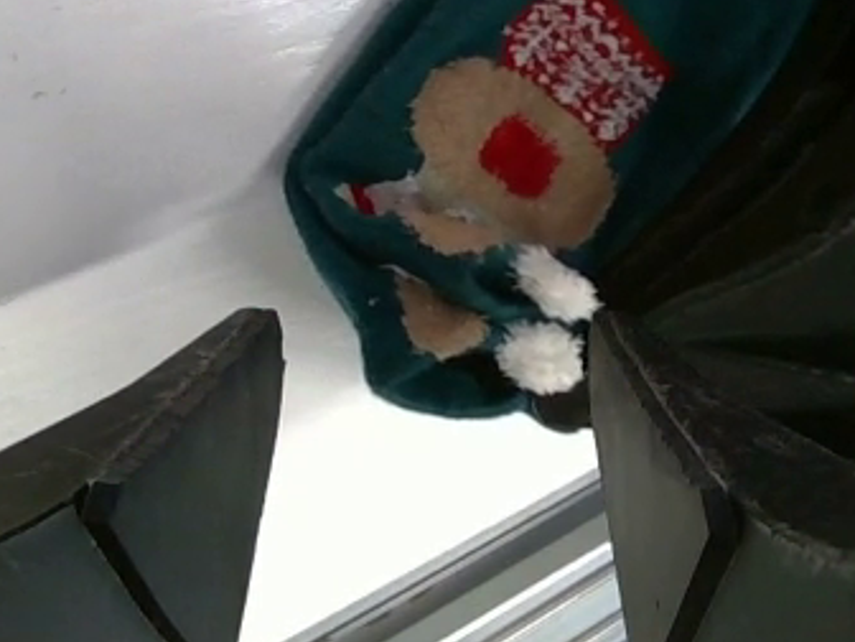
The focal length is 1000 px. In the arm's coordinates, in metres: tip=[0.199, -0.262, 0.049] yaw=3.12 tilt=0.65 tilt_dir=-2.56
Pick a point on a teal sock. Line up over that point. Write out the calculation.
Teal sock: pixel (548, 87)
Going straight down, the gripper lands at: (333, 225)
Gap right in the image ≈ 0.044 m
Gap up in the image ≈ 0.016 m
Image right, in the arm's axes = (cos(yaw), sin(yaw)) = (cos(3.12), sin(3.12)) = (-1.000, 0.022)
Image up, in the arm's axes = (-sin(yaw), cos(yaw)) = (-0.022, -1.000)
Move = gap right * image right + gap up * image up = 0.044 * (-1.000, 0.022) + 0.016 * (-0.022, -1.000) = (-0.044, -0.015) m
Goal = tip + move = (0.199, -0.262) + (-0.044, -0.015) = (0.155, -0.277) m
Length of the move = sqrt((-0.044)^2 + (-0.015)^2) = 0.046 m
Already lined up (within 0.02 m)? 0.046 >= 0.02, so no
